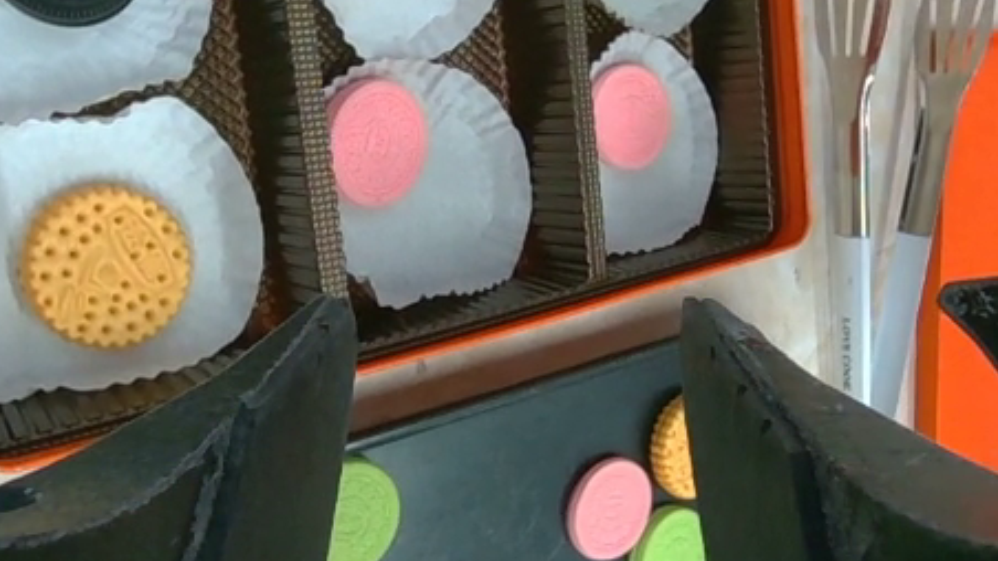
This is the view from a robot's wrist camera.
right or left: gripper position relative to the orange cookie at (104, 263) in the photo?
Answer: right
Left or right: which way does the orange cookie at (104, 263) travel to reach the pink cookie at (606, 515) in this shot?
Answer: right
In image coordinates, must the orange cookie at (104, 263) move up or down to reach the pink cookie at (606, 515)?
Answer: down
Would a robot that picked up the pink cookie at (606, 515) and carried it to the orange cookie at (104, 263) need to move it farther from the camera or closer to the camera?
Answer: closer
